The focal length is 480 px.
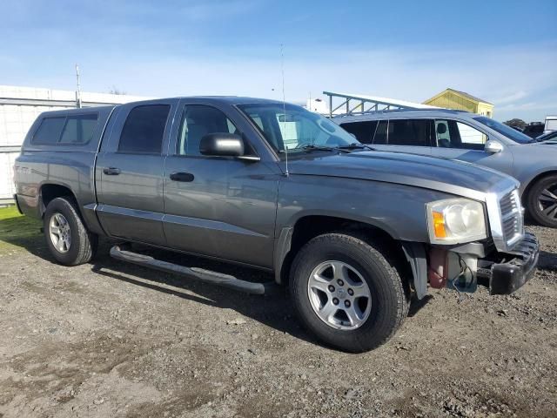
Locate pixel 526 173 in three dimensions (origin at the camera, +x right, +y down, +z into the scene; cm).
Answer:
(385, -55, 745)

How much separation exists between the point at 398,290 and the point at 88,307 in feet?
9.54

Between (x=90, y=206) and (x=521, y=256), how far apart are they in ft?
13.8

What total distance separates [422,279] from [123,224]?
121 inches

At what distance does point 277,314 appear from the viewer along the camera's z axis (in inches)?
167

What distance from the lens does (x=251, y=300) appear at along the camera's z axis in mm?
4609

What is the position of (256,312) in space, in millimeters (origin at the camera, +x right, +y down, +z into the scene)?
(-199, 926, 4324)

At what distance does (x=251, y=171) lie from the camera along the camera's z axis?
153 inches

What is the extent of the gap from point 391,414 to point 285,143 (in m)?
2.26

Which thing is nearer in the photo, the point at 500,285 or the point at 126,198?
the point at 500,285

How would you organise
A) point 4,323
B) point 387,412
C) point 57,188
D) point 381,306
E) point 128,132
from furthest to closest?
point 57,188, point 128,132, point 4,323, point 381,306, point 387,412

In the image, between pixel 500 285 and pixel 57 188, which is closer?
pixel 500 285

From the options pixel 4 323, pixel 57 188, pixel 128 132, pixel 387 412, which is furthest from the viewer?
pixel 57 188

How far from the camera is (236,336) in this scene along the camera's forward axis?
151 inches

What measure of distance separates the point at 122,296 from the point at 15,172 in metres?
2.81

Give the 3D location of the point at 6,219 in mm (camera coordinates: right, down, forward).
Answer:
(-5451, 201, 9648)

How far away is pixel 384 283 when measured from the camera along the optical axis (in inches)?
128

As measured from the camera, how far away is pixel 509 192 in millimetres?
3570

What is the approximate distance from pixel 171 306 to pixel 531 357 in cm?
299

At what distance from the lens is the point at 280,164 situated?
3.79 meters

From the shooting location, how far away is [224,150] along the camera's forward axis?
3.81 m

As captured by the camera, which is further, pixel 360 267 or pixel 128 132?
pixel 128 132

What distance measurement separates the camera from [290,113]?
15.1 feet
